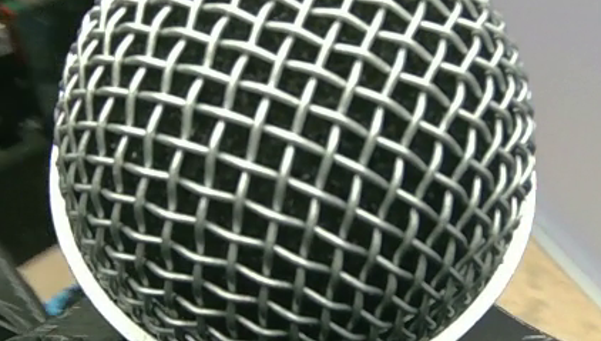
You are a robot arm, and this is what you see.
1. How far is the spot at column 7, row 306 from me, looking through this camera, in cm?
18.1
2. Need depth of the spot at column 382, row 250 from the camera. I need it in cm.
6.8
3. distance camera the spot at column 523, row 190
I need it in cm.
7.9
4. Calculate the distance from the spot at column 157, row 116 to the spot at column 382, row 250. I need it in cm.
2.8
5. how far between the spot at column 282, row 241 and the spot at column 7, row 306
I need it in cm.
14.6
6. How far into the scene is the spot at column 157, row 116, counting from the camera, in cm?
6.6
